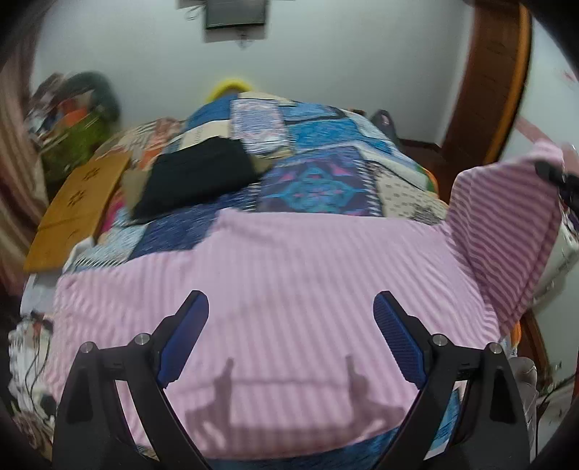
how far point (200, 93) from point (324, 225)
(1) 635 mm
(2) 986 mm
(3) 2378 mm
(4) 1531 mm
4
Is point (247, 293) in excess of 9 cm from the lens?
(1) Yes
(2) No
1
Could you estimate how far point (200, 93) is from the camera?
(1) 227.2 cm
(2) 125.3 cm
2
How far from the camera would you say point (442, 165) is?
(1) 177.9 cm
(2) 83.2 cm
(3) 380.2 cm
1
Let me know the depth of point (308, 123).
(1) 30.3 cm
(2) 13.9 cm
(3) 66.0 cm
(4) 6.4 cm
3
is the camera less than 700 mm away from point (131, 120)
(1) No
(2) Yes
1
